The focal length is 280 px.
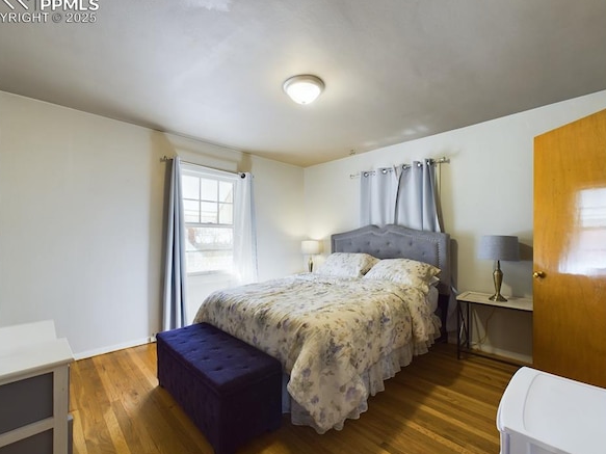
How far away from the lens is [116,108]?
2.72 m

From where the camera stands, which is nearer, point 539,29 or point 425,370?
point 539,29

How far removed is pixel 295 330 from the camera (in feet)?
5.86

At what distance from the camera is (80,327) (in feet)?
8.96

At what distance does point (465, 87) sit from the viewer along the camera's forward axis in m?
2.36

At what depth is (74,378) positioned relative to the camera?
234cm

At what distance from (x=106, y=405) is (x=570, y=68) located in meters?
4.11

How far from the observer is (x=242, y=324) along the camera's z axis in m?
2.12

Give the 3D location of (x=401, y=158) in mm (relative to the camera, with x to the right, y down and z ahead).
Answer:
(1288, -889, 3726)

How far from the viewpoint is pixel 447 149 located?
332 centimetres

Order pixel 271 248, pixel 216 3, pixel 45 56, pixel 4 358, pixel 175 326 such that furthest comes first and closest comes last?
pixel 271 248, pixel 175 326, pixel 45 56, pixel 216 3, pixel 4 358

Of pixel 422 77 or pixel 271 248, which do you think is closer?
pixel 422 77

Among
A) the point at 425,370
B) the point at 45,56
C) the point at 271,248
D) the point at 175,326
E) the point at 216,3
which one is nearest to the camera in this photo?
the point at 216,3

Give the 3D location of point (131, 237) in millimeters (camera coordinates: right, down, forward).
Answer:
(-1891, 121, 3091)

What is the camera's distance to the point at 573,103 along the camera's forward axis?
2.55 metres

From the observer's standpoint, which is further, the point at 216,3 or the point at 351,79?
the point at 351,79

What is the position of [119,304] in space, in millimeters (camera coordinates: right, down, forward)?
(-1963, 836, 2969)

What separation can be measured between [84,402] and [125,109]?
2521 mm

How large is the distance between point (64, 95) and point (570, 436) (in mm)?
3700

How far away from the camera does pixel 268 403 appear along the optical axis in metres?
1.68

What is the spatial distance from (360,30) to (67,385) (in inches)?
90.4

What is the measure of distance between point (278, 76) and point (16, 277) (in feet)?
9.26

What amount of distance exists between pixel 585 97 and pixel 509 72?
38.3 inches
